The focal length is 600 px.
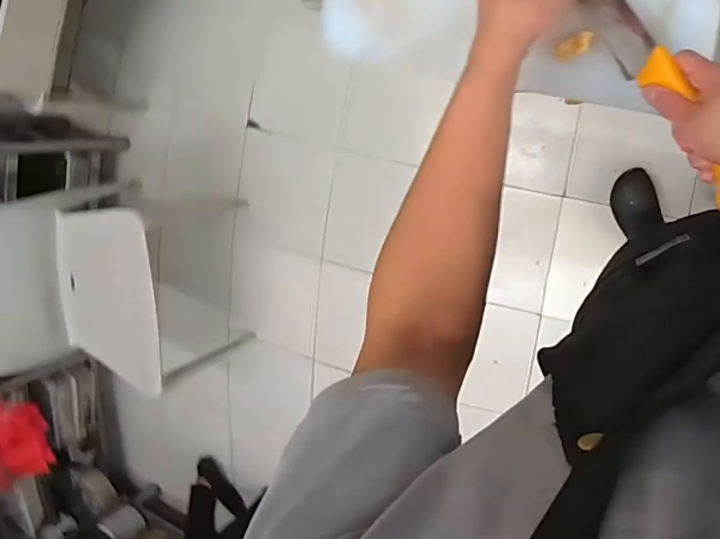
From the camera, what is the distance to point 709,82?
0.377 m

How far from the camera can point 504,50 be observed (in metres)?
0.398

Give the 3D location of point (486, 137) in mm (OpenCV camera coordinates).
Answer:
(89, -93, 408)

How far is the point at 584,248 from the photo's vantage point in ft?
4.413

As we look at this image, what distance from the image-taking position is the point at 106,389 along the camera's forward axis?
6.462ft

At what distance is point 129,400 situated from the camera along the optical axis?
79.11 inches

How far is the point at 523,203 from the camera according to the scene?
1368 mm

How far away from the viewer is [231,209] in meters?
1.710

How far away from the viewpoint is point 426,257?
40.5 cm

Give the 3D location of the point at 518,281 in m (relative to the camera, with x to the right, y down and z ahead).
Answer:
(0.371, 0.030, 1.391)

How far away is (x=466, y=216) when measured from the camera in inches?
16.15
